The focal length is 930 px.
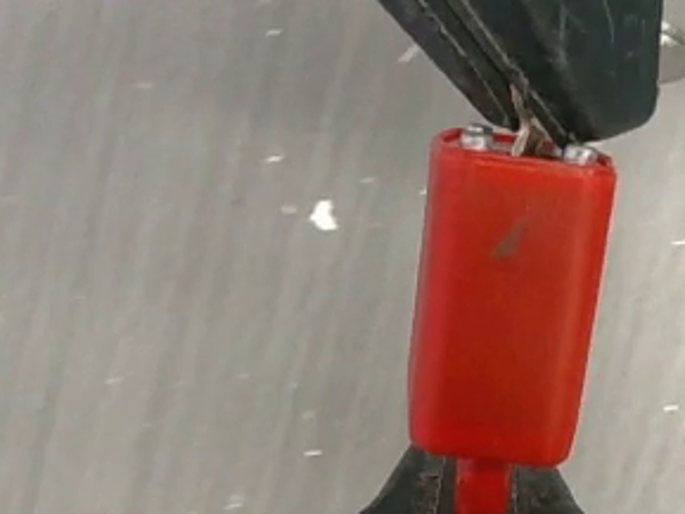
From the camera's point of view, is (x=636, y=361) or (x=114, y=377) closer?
(x=636, y=361)

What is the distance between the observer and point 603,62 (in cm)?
8.9

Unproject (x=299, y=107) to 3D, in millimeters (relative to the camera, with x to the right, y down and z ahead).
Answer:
(-14, -52, 339)

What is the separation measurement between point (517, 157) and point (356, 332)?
24.3 centimetres

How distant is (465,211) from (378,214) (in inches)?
9.49

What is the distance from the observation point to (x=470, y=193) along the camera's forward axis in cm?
8.7

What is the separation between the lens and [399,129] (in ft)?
1.077

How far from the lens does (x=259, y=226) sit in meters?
0.339

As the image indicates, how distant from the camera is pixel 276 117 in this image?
1.117 ft

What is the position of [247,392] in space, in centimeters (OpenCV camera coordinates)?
(-3.3, 4.8, 33.6)

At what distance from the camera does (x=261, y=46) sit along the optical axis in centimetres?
34.4

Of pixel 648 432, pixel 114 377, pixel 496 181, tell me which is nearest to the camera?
pixel 496 181

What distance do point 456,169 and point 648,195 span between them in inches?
9.28

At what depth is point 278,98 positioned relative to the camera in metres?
0.341

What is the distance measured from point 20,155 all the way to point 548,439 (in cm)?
31.3

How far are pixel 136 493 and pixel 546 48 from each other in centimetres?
29.4

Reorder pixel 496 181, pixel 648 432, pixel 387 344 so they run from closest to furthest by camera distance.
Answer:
pixel 496 181 → pixel 648 432 → pixel 387 344

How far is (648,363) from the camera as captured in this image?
299 millimetres

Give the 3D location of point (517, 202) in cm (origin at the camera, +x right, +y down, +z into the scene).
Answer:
(1.6, -0.5, 8.6)

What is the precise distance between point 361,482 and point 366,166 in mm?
110

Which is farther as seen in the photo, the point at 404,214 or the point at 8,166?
the point at 8,166

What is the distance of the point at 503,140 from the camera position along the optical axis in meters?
0.089

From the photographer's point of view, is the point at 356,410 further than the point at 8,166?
No
